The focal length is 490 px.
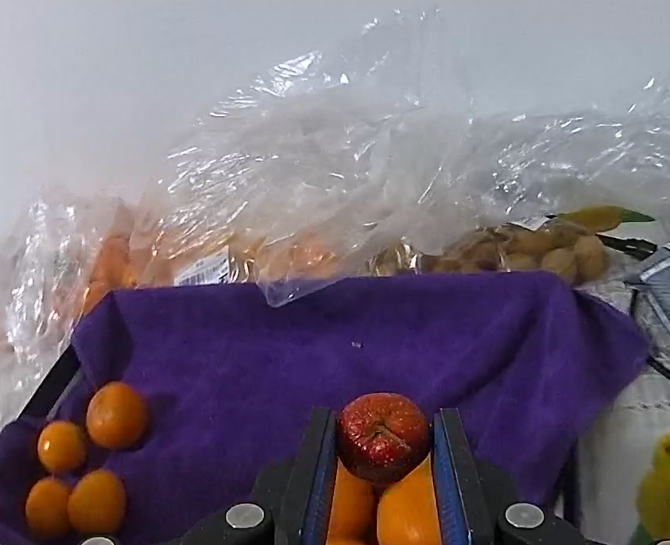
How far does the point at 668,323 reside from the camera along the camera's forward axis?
219mm

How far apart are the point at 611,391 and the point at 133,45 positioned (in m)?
0.420

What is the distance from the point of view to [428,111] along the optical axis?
0.271 m

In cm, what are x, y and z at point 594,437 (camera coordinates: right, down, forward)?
(12.0, 7.7, 19.6)

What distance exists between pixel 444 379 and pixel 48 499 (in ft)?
0.748

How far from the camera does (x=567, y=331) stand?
20.9 cm

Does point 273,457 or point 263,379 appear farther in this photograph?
point 263,379

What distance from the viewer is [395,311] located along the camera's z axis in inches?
10.81

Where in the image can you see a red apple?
(383, 437)

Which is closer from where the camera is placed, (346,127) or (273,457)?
(273,457)

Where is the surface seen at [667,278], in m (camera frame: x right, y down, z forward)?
(0.170, 0.001, 0.211)

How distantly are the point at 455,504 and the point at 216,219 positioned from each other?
0.296m

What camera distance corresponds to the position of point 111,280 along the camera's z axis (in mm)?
369

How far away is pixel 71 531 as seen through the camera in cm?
21.4

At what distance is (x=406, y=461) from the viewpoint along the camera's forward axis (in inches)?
4.15

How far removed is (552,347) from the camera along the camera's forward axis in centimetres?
21.1

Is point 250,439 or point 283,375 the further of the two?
point 283,375

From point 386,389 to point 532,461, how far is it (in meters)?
0.091
